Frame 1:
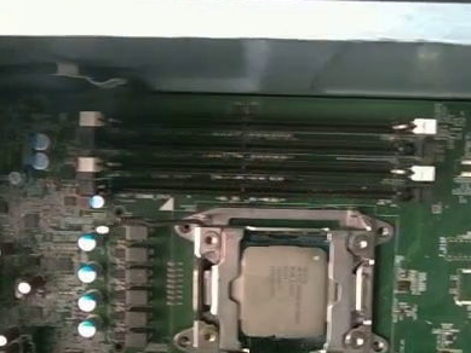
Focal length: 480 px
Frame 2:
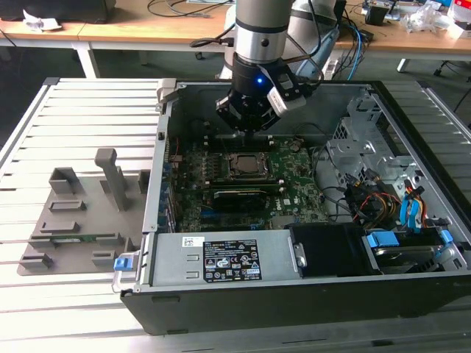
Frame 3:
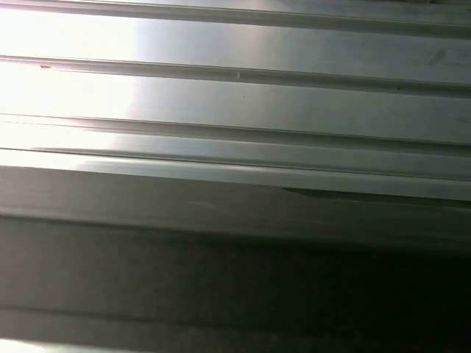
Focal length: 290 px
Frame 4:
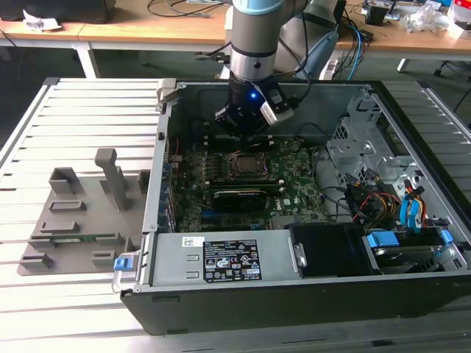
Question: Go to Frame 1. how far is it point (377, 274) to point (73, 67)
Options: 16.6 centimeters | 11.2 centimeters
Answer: 16.6 centimeters

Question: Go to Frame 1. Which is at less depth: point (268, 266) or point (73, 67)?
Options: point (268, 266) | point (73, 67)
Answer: point (73, 67)

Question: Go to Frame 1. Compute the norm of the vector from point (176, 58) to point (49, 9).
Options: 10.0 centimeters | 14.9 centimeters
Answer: 10.0 centimeters

